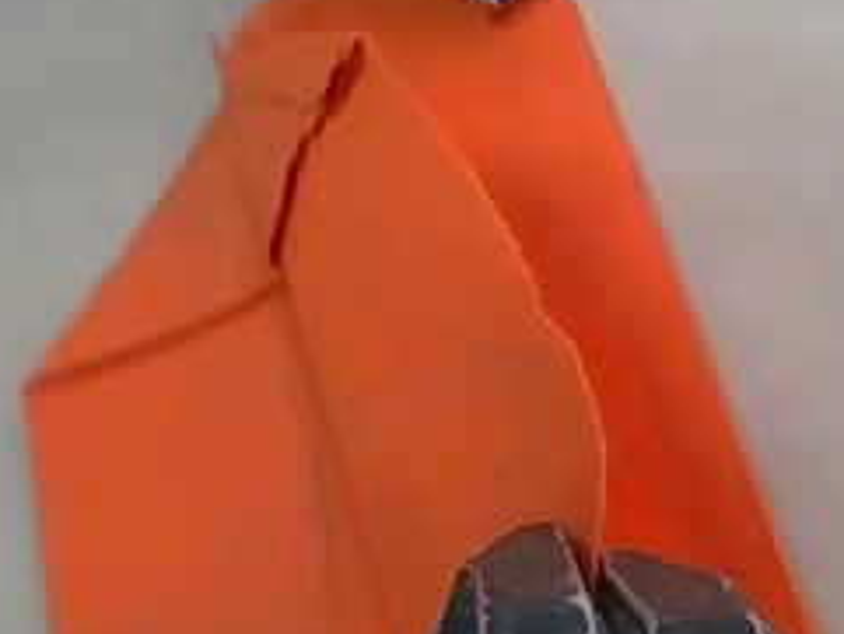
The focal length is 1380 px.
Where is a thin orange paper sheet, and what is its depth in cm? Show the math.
Location: (390, 338)
Edges: (46, 562), (690, 315)
Size in pixels = √((690 - 46)² + (562 - 315)²) = 690 px
Real size ≈ 6.7 cm
Depth = focal length × real size / size in pixels = 1380 × 6.7 / 690 = 13.4 cm
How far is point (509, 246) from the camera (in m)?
0.124
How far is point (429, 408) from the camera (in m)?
0.121
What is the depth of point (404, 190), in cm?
13.2
